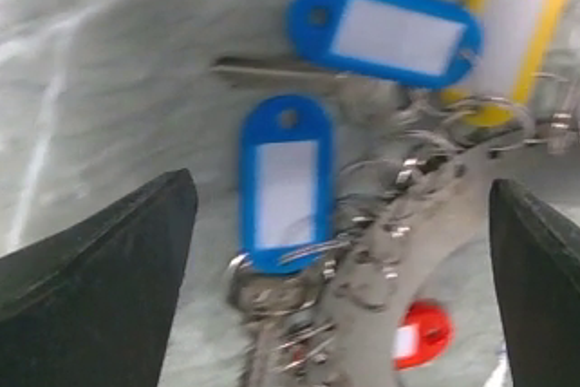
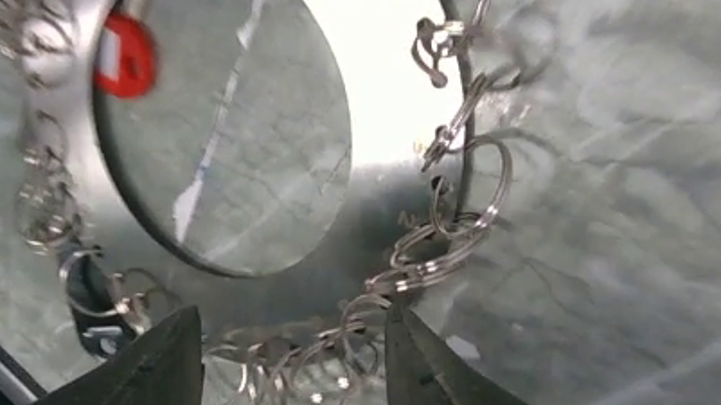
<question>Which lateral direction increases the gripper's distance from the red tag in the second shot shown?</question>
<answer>right</answer>
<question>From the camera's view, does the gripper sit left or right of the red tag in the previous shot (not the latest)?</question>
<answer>left</answer>
